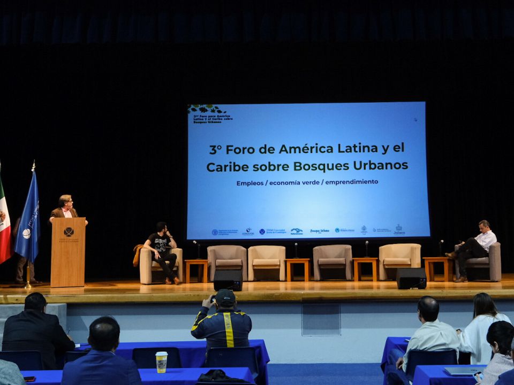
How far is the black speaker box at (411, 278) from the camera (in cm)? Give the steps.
Endpoints: (396, 279), (426, 279)
Real size: about 34.6 cm
Size in the image = 426 - 396 = 30 px
Focal length: about 640 px
Depth = focal length * real size / size in the image = 640 * 34.6 / 30 = 738.1 cm
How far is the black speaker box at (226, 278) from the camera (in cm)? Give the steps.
Endpoints: (213, 280), (242, 280)
Real size: about 33.6 cm
Size in the image = 242 - 213 = 29 px
Depth = focal length * real size / size in the image = 640 * 33.6 / 29 = 741.5 cm
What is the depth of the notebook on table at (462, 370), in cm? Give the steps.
Endpoints: (444, 370), (483, 370)
Real size: about 21.1 cm
Size in the image = 483 - 444 = 39 px
Depth = focal length * real size / size in the image = 640 * 21.1 / 39 = 346.3 cm
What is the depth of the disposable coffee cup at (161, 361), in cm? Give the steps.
Endpoints: (161, 351), (161, 373)
Real size: about 12.6 cm
Size in the image = 373 - 351 = 22 px
Depth = focal length * real size / size in the image = 640 * 12.6 / 22 = 366.5 cm
